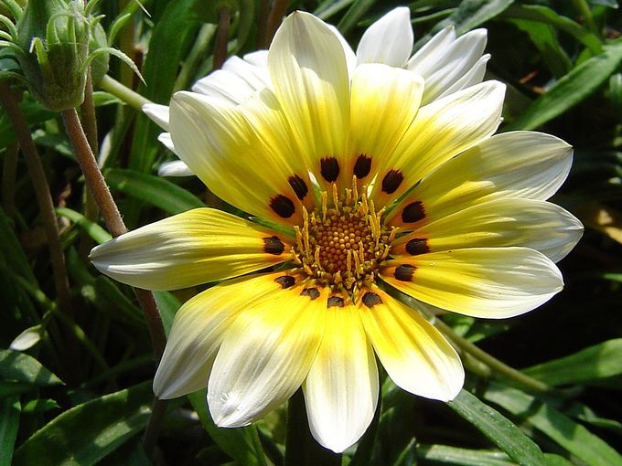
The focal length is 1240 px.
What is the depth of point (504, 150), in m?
0.200
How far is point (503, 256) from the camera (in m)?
0.191
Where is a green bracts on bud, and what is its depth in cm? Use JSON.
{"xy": [53, 37], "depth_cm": 18.3}
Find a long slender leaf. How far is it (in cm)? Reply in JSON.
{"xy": [5, 365], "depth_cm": 23.1}
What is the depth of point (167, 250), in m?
0.191
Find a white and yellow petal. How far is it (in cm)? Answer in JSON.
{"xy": [189, 251], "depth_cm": 19.3}
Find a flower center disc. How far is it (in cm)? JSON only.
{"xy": [342, 242], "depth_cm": 21.8}
